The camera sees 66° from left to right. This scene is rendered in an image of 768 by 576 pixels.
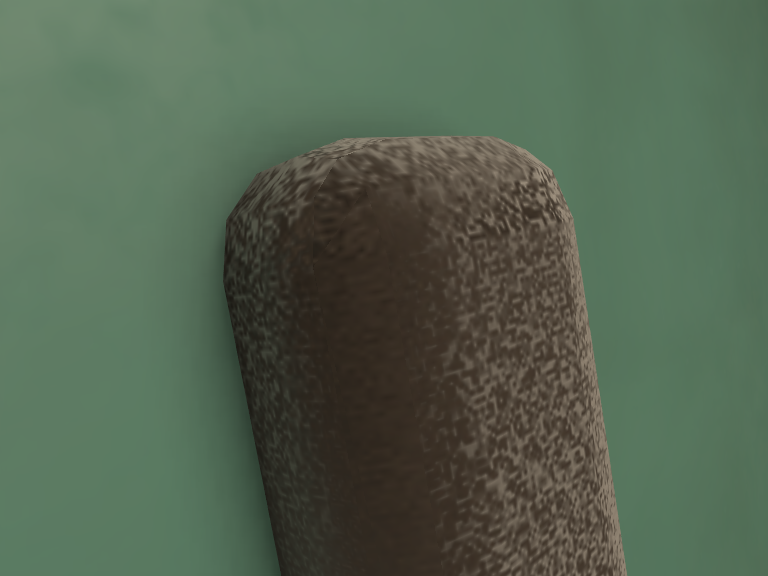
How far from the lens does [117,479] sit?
255 millimetres

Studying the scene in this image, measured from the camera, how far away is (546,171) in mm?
323

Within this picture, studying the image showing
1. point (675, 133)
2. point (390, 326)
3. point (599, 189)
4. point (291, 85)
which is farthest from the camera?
point (675, 133)

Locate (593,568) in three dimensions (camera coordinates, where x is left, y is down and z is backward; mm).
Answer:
(-110, 148, -309)

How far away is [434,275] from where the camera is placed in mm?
249

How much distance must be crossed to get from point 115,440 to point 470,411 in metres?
0.155

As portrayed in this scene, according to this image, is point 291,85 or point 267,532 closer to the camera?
point 267,532

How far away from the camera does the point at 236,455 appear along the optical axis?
0.954ft

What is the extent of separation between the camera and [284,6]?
0.323m

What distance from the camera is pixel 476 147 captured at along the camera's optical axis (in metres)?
0.302

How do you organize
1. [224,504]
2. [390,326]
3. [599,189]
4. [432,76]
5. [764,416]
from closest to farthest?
[390,326]
[224,504]
[432,76]
[599,189]
[764,416]

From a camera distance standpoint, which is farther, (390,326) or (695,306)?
(695,306)

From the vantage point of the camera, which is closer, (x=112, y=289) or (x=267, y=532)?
(x=112, y=289)

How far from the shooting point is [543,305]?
293 mm

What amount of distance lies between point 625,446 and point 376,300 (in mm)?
387

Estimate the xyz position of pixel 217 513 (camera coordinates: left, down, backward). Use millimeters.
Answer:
(80, 109, -283)

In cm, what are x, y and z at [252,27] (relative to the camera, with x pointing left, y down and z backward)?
(6.9, -13.8, -31.0)

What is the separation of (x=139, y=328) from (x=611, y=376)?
0.407 m

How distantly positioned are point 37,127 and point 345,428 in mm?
179

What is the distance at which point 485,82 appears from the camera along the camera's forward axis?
430mm

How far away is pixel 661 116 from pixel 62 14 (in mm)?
561

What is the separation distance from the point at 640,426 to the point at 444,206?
39.6 cm

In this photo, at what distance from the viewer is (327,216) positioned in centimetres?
24.5
